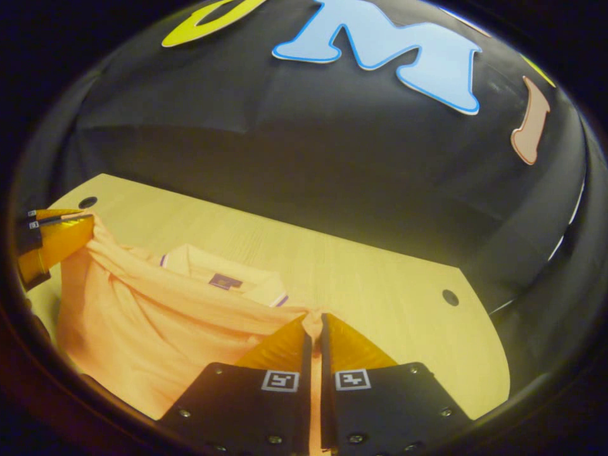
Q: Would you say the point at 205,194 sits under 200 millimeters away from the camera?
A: no
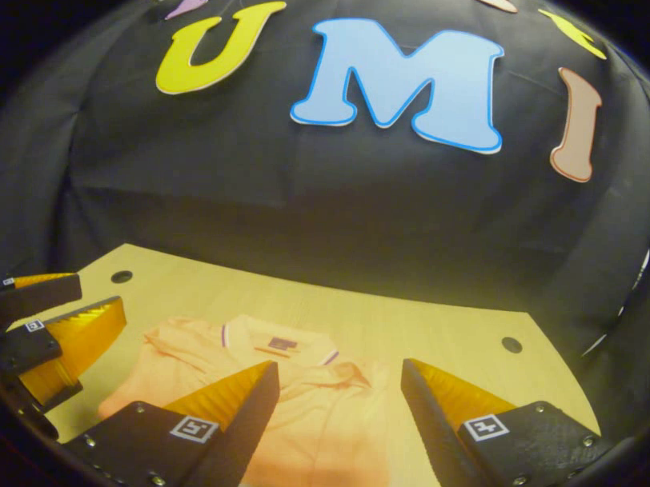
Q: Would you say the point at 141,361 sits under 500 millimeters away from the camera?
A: yes
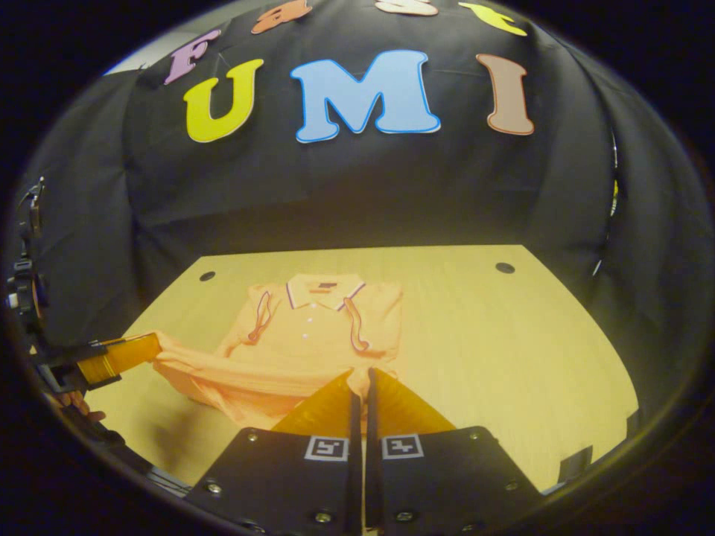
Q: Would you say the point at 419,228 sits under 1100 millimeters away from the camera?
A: yes
